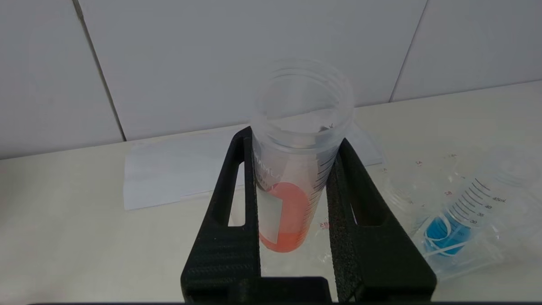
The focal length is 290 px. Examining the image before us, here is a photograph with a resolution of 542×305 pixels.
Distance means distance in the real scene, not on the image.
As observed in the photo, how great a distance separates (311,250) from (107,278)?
180 mm

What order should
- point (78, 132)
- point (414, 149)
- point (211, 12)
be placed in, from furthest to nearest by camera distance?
point (414, 149) → point (78, 132) → point (211, 12)

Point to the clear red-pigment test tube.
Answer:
[289,185]

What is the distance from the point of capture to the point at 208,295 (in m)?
0.067

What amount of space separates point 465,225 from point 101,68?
369 millimetres

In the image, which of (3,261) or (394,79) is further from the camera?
(394,79)

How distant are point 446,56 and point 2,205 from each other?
606mm

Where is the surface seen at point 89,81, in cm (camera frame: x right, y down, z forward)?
(-20.0, -7.8, 31.1)

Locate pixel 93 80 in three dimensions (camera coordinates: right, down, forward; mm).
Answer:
(-196, -80, 312)

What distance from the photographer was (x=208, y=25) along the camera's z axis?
1.022 ft

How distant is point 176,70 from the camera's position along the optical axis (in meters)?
0.334

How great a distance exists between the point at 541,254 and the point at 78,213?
45.9 centimetres

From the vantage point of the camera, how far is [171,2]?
285 mm

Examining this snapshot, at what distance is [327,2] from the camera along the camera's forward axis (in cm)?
33.6

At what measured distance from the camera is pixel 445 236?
9.19 inches

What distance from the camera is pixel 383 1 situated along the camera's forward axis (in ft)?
1.174

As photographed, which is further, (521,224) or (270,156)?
(521,224)

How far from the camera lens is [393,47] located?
40.8cm
